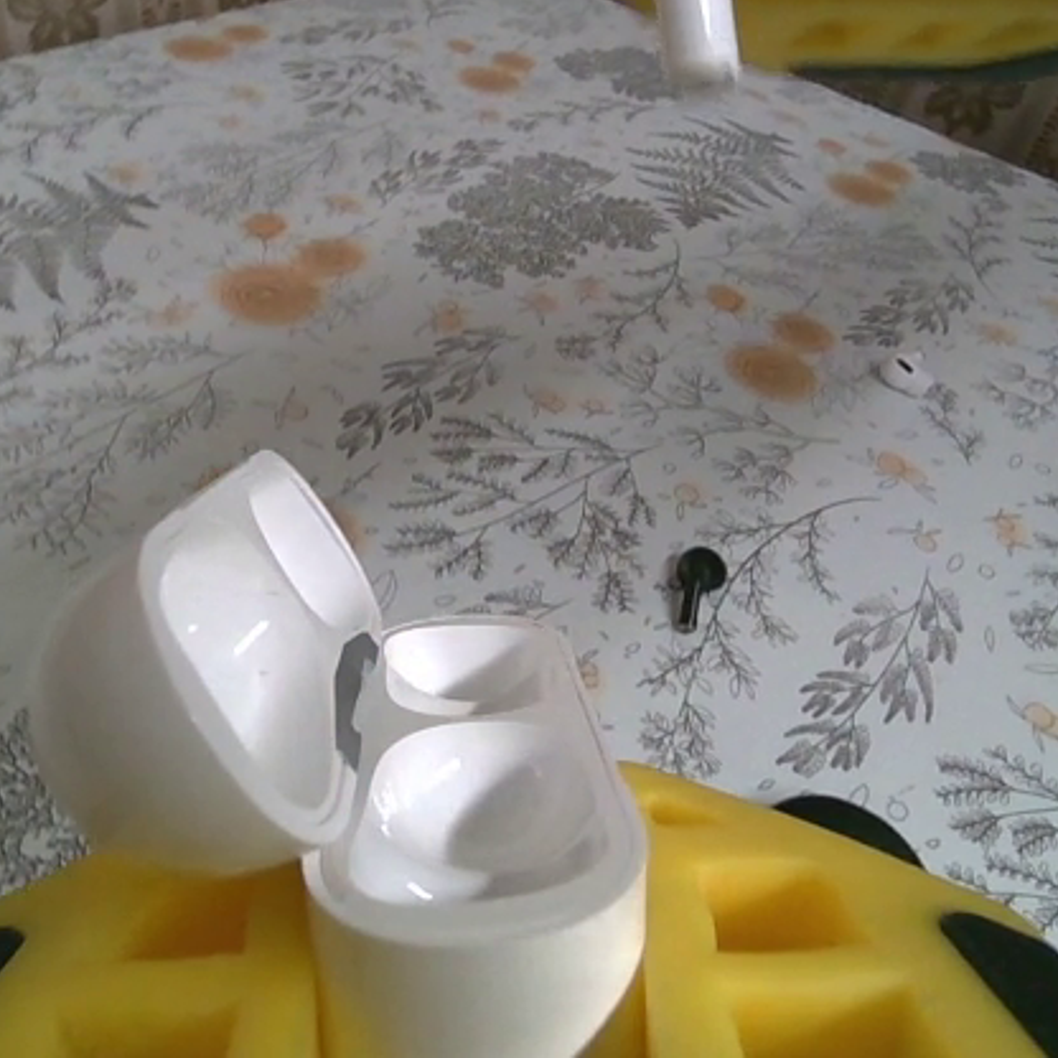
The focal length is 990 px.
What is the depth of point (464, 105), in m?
0.595
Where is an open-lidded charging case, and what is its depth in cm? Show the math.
Location: (235, 721)
Opposite edges: (123, 558), (616, 998)
Apparent span = √((616 - 123)² + (998 - 558)²) = 661 px
Physical span ≈ 3.8 cm
Depth = focal length × physical span / apparent span = 990 × 3.8 / 661 = 5.7 cm
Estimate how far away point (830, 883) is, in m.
0.066
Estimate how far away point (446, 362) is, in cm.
40.7
